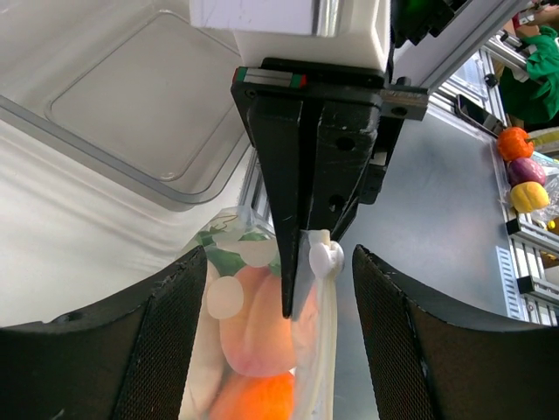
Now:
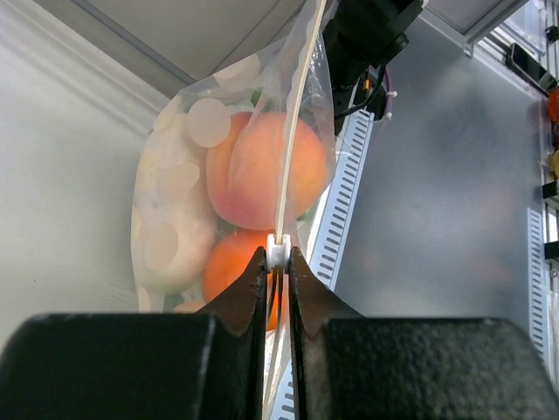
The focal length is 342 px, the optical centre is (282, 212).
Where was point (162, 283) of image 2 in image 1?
hidden
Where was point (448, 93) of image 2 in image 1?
[407, 149]
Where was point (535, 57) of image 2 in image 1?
[480, 103]
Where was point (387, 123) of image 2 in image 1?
hidden
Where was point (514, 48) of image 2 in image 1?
[459, 98]
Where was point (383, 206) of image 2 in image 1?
hidden
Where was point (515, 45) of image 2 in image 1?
[460, 95]
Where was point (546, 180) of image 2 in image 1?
[508, 217]
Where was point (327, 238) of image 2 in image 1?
hidden
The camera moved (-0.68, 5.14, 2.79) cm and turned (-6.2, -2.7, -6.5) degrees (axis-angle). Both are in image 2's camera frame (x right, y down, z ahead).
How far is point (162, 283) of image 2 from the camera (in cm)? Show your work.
Match in image 1: hidden, so can't triangulate
Estimated depth ≈ 22.4 cm
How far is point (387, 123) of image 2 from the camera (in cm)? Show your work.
Match in image 1: hidden, so can't triangulate
Estimated depth ≈ 51.9 cm
